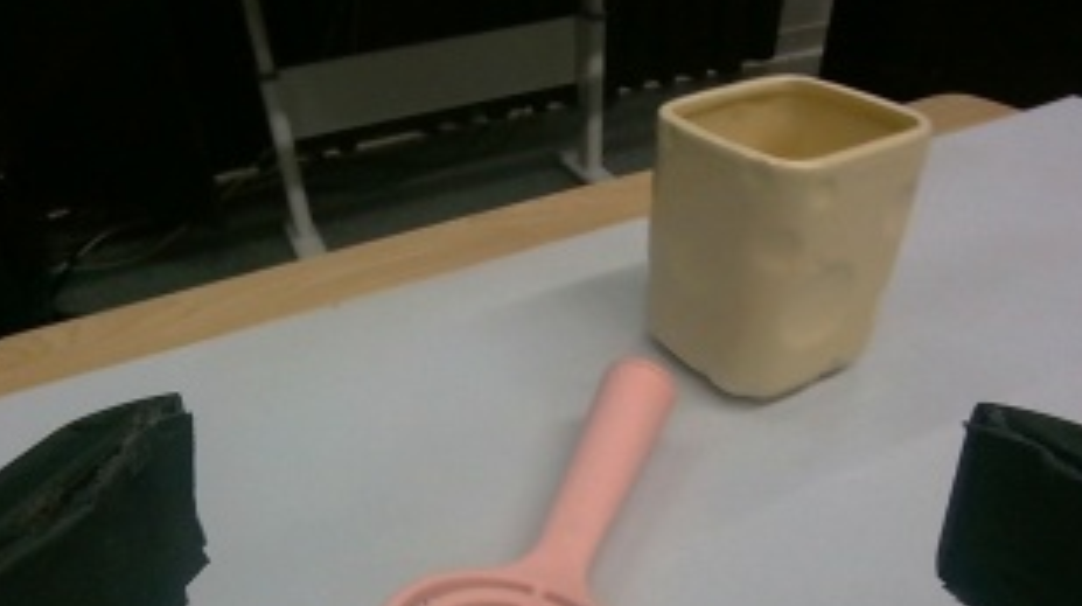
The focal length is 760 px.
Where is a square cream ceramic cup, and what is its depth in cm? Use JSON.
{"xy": [758, 292], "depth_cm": 29.0}
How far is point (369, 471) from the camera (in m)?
0.312
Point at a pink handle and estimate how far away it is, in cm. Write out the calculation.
Pixel: (628, 408)
Edges: (576, 458), (629, 484)
Size in pixels = sqrt((629 - 576)**2 + (484 - 458)**2) = 59 px
Physical size ~ 2.1 cm
Depth = focal length * physical size / size in pixels = 760 * 2.1 / 59 = 27.1 cm
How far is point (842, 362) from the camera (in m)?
0.334
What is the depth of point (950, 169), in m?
0.500
